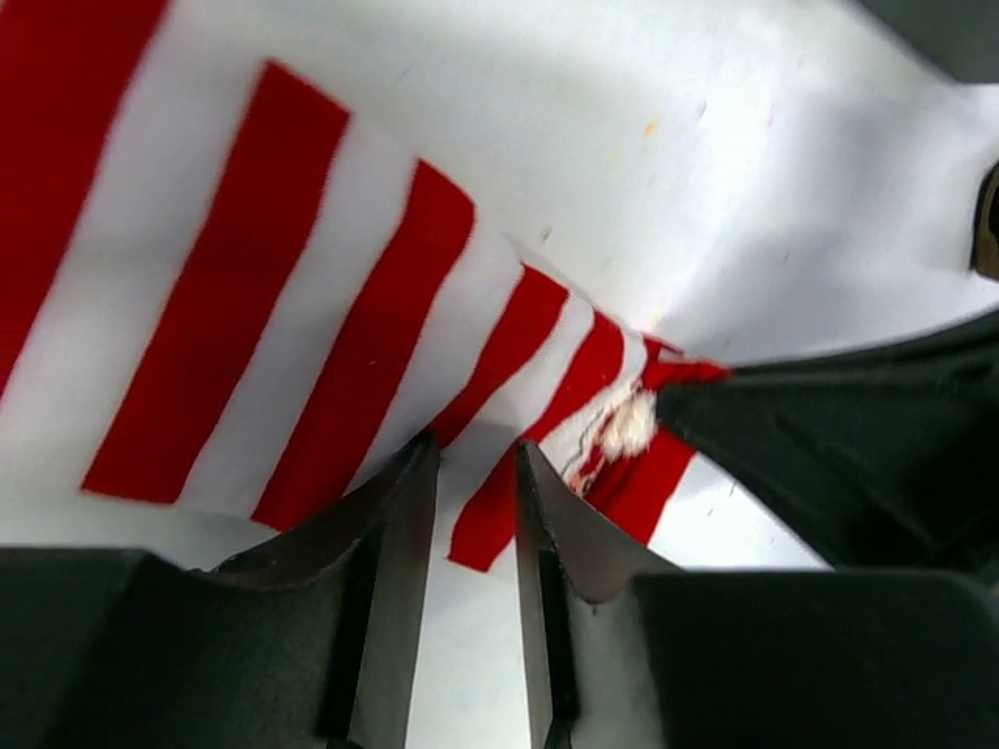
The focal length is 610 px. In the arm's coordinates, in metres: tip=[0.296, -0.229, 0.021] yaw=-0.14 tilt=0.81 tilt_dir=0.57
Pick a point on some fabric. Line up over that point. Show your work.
Fabric: at (252, 295)
Spot straight below the gripper: (468, 447)
Offset right in the picture: about -0.046 m
Offset up in the picture: about 0.045 m
Picture right, in the arm's axes = (cos(yaw), sin(yaw)) = (cos(-0.14), sin(-0.14)) = (0.990, -0.140)
Picture up, in the arm's axes = (-sin(yaw), cos(yaw)) = (0.140, 0.990)
Move = offset right * picture right + offset up * picture up = -0.046 * (0.990, -0.140) + 0.045 * (0.140, 0.990) = (-0.039, 0.051) m
New position = tip + move = (0.296, -0.229) + (-0.039, 0.051) = (0.257, -0.178) m
Length of the move = sqrt((-0.039)^2 + 0.051^2) = 0.064 m
Already lined up (within 0.02 m)? 0.064 >= 0.02, so no
